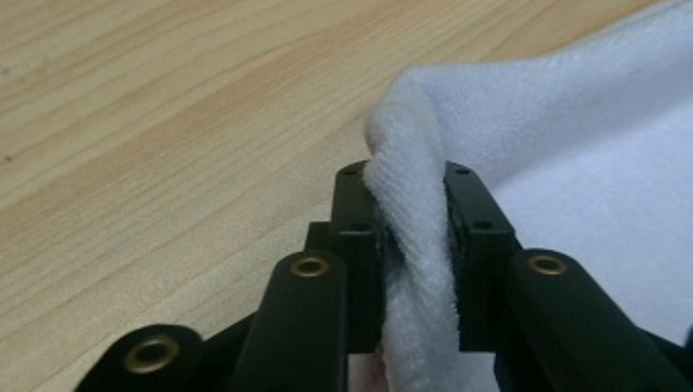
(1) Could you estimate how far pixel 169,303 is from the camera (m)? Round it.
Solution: Maybe 0.11 m.
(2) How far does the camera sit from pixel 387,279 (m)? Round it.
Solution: It's about 0.09 m away.
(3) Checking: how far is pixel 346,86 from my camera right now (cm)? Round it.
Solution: Roughly 14 cm.
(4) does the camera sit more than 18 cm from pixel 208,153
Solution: no
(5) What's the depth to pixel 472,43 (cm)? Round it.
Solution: Estimated at 14 cm.
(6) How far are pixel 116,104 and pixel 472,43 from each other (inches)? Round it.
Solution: I get 4 in.
